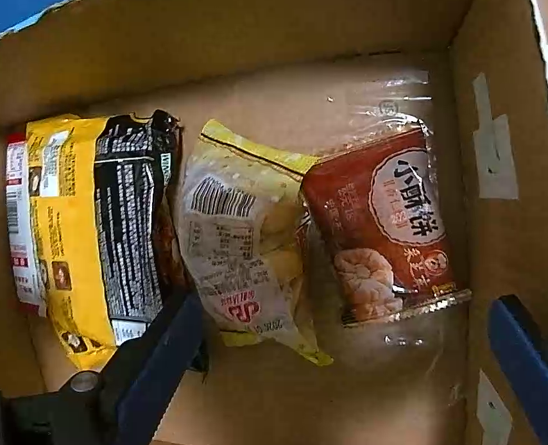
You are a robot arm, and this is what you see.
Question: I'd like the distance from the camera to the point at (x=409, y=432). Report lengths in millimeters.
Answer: 201 mm.

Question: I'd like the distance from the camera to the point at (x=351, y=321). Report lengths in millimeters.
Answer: 195 mm.

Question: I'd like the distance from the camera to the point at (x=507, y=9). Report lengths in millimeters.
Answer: 90 mm.

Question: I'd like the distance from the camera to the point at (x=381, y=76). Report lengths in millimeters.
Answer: 185 mm.

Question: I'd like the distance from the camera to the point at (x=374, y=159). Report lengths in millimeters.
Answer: 176 mm.

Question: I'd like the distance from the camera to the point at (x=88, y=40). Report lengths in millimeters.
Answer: 139 mm.

